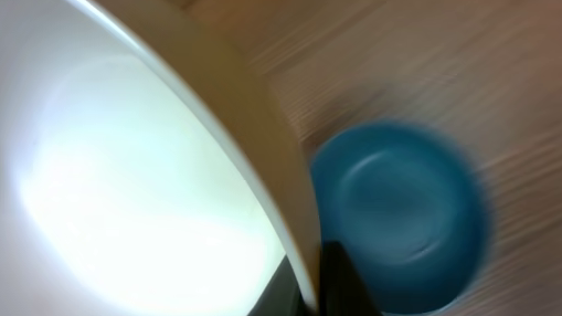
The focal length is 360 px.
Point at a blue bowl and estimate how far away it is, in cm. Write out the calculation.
Location: (402, 209)
Edge pixels: (341, 133), (466, 288)
Size in pixels = √((466 - 341)² + (288 - 133)²) = 199 px
Real size ≈ 18.0 cm
Distance = focal length · real size / size in pixels = 360 · 18.0 / 199 = 32.6 cm
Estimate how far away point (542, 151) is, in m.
0.323
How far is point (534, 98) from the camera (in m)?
0.329
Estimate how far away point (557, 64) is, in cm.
32.5
